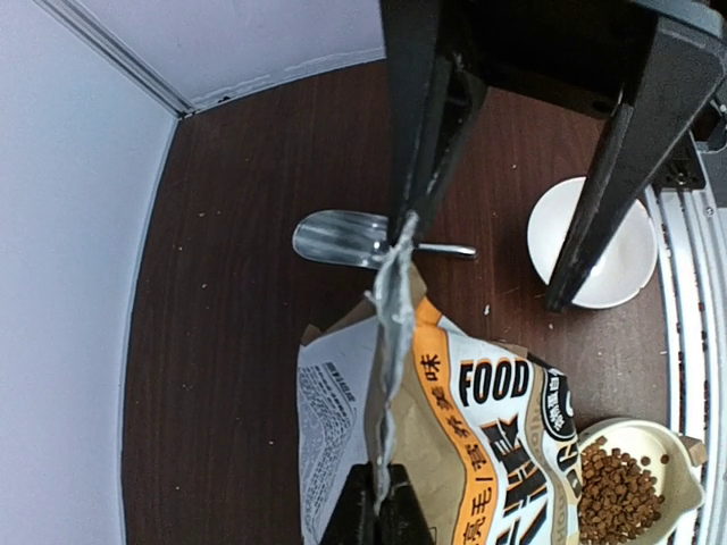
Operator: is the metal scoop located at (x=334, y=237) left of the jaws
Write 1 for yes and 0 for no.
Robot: 1
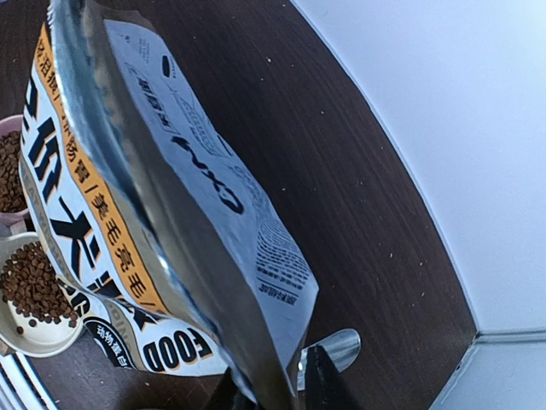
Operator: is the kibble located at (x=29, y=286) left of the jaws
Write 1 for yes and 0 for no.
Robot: 1
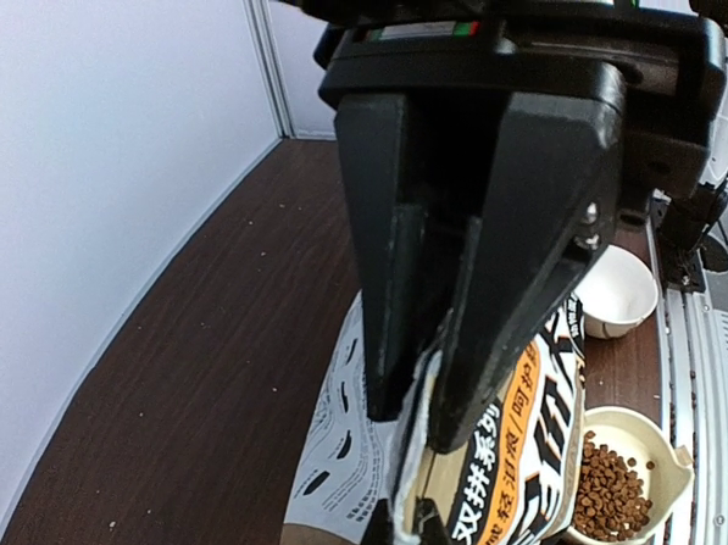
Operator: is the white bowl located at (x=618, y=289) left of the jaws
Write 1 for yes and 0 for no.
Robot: 0
